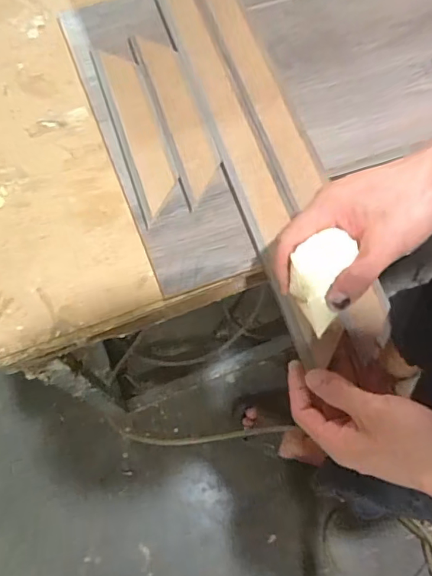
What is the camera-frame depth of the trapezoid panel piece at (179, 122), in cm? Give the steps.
Edge pixels: (134, 36), (198, 204)
Actual span parallel to the image plane ≈ 18.5 cm
Span in the image = √((198 - 134)² + (204 - 36)²) = 180 px
Focal length ≈ 460 px
Depth = focal length · actual span / span in the image = 460 · 18.5 / 180 = 47.3 cm
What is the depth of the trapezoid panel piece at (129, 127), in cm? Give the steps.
Edge pixels: (93, 50), (151, 223)
Actual span parallel to the image plane ≈ 18.8 cm
Span in the image = √((151 - 93)² + (223 - 50)²) = 182 px
Depth = focal length · actual span / span in the image = 460 · 18.8 / 182 = 47.5 cm
